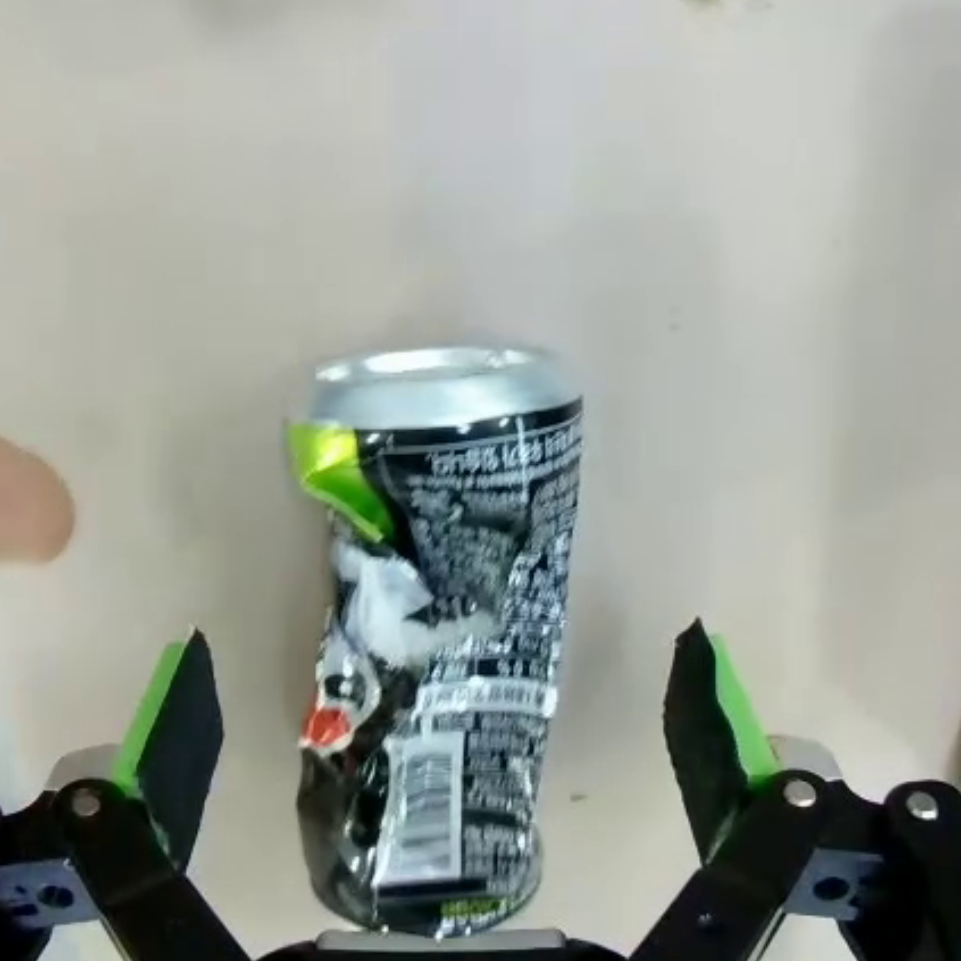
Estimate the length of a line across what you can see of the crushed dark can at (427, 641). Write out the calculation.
Physical size ≈ 4.2 cm
Endpoints: (323, 641), (562, 641)
Size in the image = 562 − 323 = 239 px
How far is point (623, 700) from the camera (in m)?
0.185
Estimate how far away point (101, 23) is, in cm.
14.3
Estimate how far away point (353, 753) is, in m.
0.140
